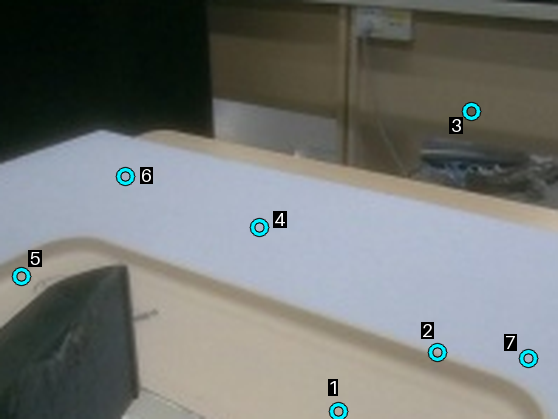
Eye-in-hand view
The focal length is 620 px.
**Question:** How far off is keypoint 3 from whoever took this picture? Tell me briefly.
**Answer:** Estimated at 1.047 metres.

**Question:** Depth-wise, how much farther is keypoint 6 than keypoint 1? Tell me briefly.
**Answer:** Something like 0.306 metres.

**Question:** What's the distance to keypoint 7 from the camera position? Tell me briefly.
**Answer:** Maybe 0.343 metres.

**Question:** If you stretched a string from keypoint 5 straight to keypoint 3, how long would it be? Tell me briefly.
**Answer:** It comes to 0.815 metres.

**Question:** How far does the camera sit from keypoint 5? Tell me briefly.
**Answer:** Keypoint 5 sits about 0.453 metres away.

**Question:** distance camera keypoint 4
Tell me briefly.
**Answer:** It's about 0.508 metres away.

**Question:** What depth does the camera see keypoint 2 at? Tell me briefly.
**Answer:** 0.349 metres.

